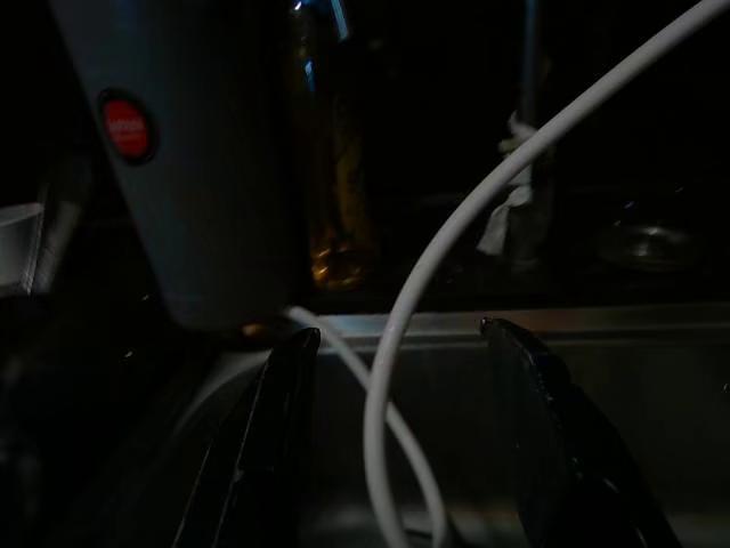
- Which is the closer of the two, the spot at pixel (27, 238) or the spot at pixel (333, 24)?
A) the spot at pixel (27, 238) B) the spot at pixel (333, 24)
- B
- How far does the spot at pixel (98, 88) sit from the spot at pixel (27, 238)?
A) 377 millimetres B) 627 millimetres C) 226 millimetres
- C
- The spot at pixel (177, 396) vs the spot at pixel (508, 332): how much deeper into the scene is the first?
A) 396 millimetres B) 721 millimetres C) 217 millimetres D) 119 millimetres
- C
